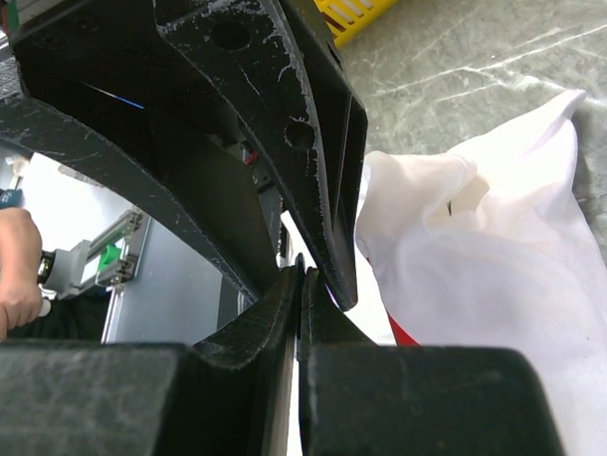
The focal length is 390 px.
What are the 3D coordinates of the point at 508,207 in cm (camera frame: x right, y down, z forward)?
(11.1, -1.1, 20.8)

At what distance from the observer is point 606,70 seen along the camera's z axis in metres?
0.264

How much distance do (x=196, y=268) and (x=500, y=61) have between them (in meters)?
0.486

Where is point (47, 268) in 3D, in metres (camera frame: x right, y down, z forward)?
(-0.657, 0.104, 1.014)

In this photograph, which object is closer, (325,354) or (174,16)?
(325,354)

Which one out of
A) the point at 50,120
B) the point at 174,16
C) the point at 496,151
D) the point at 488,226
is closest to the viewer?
the point at 174,16

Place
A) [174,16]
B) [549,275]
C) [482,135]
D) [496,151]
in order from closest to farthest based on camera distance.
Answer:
[174,16] → [549,275] → [496,151] → [482,135]

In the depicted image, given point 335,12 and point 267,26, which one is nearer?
point 267,26

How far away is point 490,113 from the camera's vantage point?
32.1cm

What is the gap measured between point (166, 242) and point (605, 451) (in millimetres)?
705

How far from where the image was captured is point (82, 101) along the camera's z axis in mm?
100

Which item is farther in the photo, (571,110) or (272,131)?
(571,110)

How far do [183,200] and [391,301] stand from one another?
0.306ft

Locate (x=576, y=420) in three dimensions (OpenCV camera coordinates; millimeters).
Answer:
(105, 74, 145)

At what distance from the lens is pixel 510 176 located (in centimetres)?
23.1

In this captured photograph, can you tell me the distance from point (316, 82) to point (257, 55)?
0.150ft

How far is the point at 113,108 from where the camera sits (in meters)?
0.109

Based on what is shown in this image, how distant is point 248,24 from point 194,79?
0.045 metres

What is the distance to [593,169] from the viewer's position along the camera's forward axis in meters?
0.250

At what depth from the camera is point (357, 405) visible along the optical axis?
0.101ft

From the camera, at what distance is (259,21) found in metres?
0.075

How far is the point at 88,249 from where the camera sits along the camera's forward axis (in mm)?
1058

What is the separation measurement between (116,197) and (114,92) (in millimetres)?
1084
